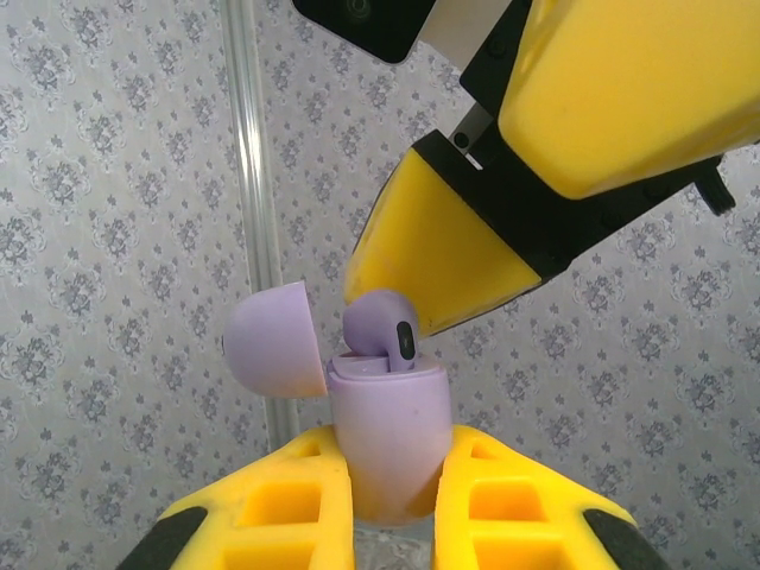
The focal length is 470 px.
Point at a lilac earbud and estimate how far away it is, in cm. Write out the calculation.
Position in the image: (381, 325)
Edge pixels: (343, 330), (417, 330)
Size in pixels = 417 - 343 = 74 px
Actual size ≈ 1.4 cm
Distance from the camera = focal length * actual size / size in pixels = 470 * 1.4 / 74 = 8.9 cm
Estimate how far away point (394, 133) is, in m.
0.710
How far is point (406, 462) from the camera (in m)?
0.073
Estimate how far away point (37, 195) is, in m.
0.510
